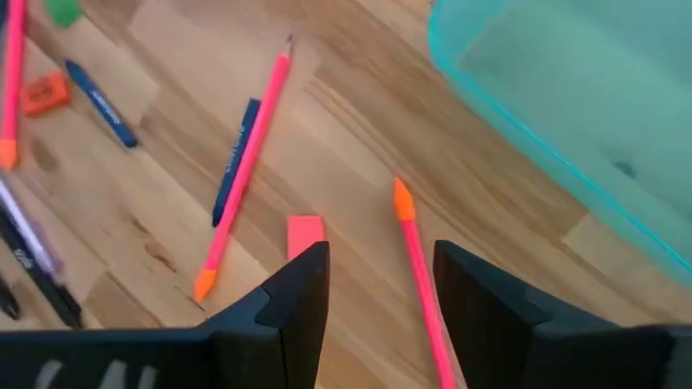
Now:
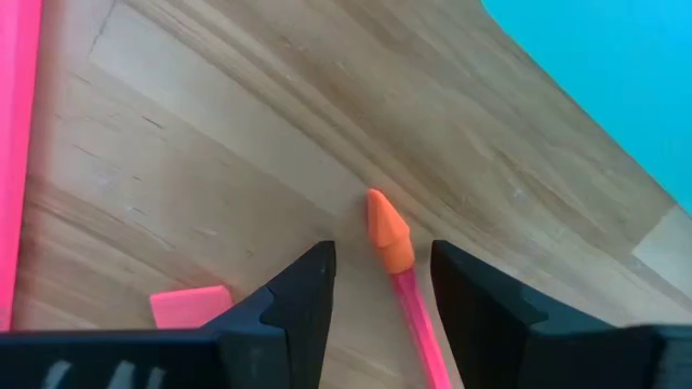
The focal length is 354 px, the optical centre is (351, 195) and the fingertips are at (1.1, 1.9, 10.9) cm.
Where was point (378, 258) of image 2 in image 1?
[396, 213]
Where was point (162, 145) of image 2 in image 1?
[310, 151]
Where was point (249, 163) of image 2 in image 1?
[345, 163]
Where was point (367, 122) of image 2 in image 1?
[400, 147]
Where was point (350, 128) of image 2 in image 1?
[392, 149]
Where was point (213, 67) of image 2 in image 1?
[336, 120]
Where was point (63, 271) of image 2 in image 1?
[256, 203]
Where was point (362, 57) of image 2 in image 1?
[400, 116]
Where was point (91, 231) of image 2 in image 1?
[272, 186]
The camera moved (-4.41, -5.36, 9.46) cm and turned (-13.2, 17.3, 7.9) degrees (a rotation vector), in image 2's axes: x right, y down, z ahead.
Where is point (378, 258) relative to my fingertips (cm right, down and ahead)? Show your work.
Same point in image 1: (396, 213)
Lens distortion: small
Without the rotation = (396, 213) rotated by (13.2, -17.3, -7.9) degrees = (284, 131)
Shift in y = 131 - 258 = -127 px
Pixels from centre = 131 - 195 = -64 px
Depth = (focal length * move down - pixels from centre * move ahead) / shift = (354 * (-5.36) - (-64) * 9.46) / (-127) = (-1897.44 - (-605.44)) / (-127) = -1292 / (-127) = 10.2 cm
Right of the camera = (x - centre x) * depth / focal length = (378 - 351) * 10.2 / 354 = 0.8 cm
Down from the camera = (y - centre y) * depth / focal length = (258 - 195) * 10.2 / 354 = 1.8 cm
Offset = (right, down, depth) - fingertips = (0.8, 1.8, 10.2) - (1.1, 1.9, 10.9) = (-0.3, -0.1, -0.7) cm
Would closing now pinch that exact spot? yes
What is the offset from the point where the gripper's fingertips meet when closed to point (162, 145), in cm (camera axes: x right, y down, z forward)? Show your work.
Same point in image 1: (310, 151)
Lens distortion: small
Without the rotation = (310, 151) rotated by (13.2, -17.3, -7.9) degrees = (175, 71)
Shift in y = 71 - 145 = -74 px
Pixels from centre = 71 - 195 = -124 px
Depth = (focal length * move down - pixels from centre * move ahead) / shift = (354 * (-5.36) - (-124) * 9.46) / (-74) = (-1897.44 - (-1173.04)) / (-74) = -724.4 / (-74) = 9.8 cm
Right of the camera = (x - centre x) * depth / focal length = (162 - 351) * 9.8 / 354 = -5.2 cm
Down from the camera = (y - centre y) * depth / focal length = (145 - 195) * 9.8 / 354 = -1.4 cm
Offset = (right, down, depth) - fingertips = (-5.2, -1.4, 9.8) - (1.1, 1.9, 10.9) = (-6.3, -3.3, -1.1) cm
Would closing now pinch that exact spot? no
